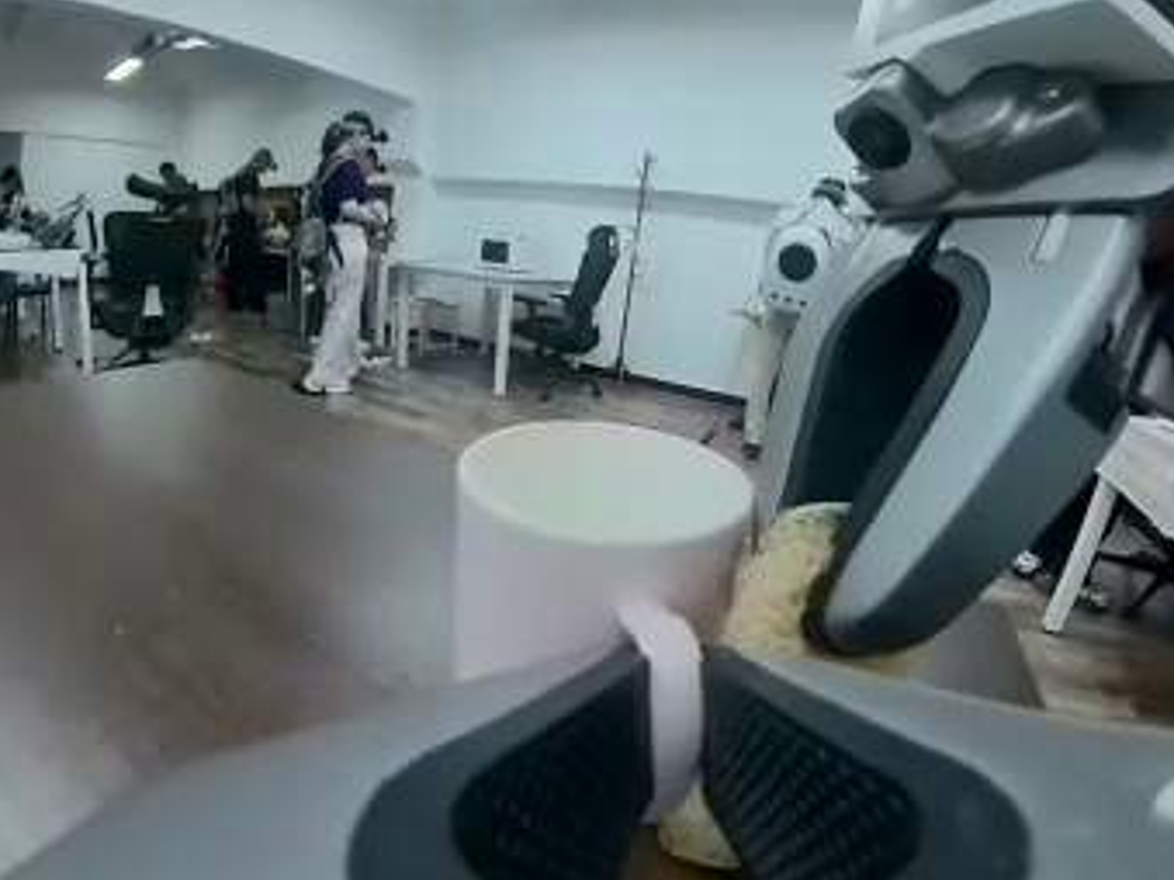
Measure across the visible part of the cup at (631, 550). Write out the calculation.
Physical size ≈ 6.4 cm
Edge pixels: (455, 550), (742, 550)
Apparent size = 742 − 455 = 287 px
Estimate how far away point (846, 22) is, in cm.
287.6
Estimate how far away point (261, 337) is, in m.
3.491
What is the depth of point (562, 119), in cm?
359.4
